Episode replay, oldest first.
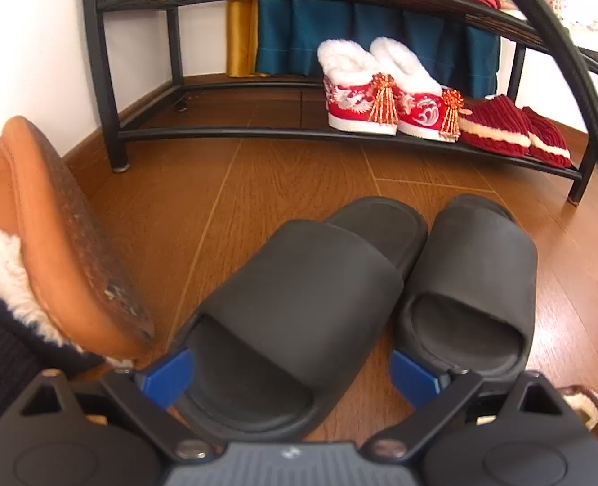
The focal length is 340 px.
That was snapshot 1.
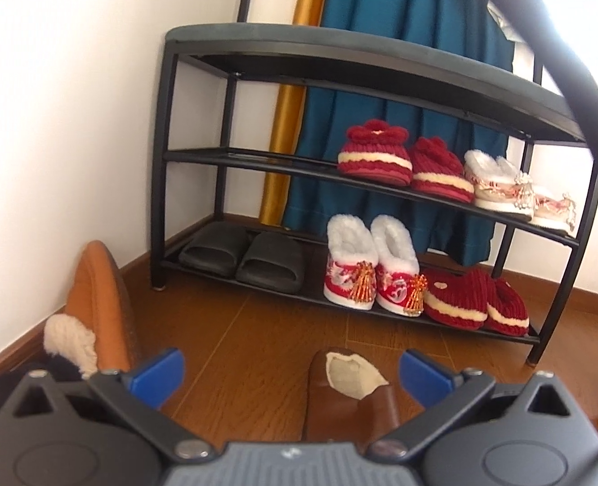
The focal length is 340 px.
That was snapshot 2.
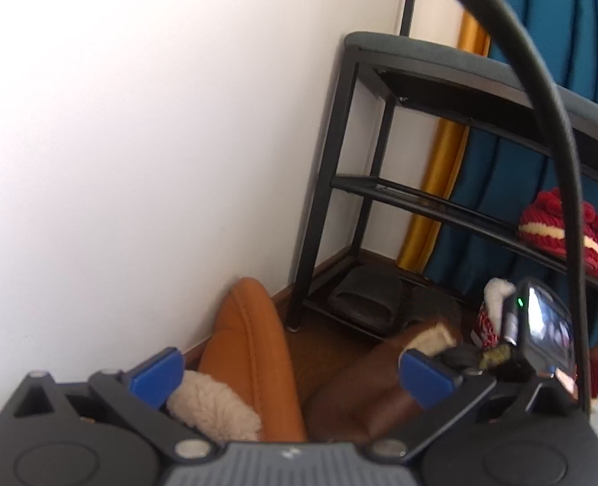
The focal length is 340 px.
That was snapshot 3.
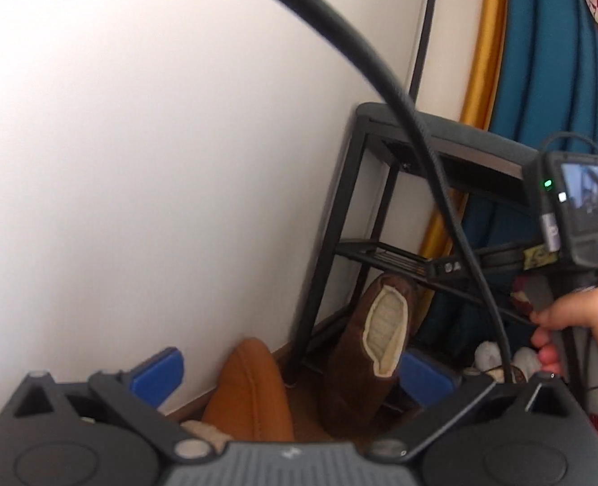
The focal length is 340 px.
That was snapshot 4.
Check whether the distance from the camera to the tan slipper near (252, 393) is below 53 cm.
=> yep
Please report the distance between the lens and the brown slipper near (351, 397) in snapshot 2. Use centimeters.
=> 35.7
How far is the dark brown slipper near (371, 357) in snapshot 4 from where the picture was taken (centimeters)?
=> 42.6
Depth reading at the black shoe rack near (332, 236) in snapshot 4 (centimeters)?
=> 50.6
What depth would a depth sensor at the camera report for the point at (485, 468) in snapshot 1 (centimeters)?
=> 4.5
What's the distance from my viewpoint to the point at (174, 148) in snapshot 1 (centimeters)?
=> 50.7
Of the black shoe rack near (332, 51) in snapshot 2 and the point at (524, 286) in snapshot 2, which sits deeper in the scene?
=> point at (524, 286) in snapshot 2
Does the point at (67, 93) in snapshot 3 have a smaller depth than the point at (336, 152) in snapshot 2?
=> yep
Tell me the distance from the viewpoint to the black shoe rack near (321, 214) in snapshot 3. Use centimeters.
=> 49.9
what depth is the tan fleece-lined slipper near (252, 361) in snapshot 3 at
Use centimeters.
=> 27.7
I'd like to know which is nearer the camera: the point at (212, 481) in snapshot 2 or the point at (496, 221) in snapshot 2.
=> point at (212, 481) in snapshot 2
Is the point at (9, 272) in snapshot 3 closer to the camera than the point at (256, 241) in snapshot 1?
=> yep
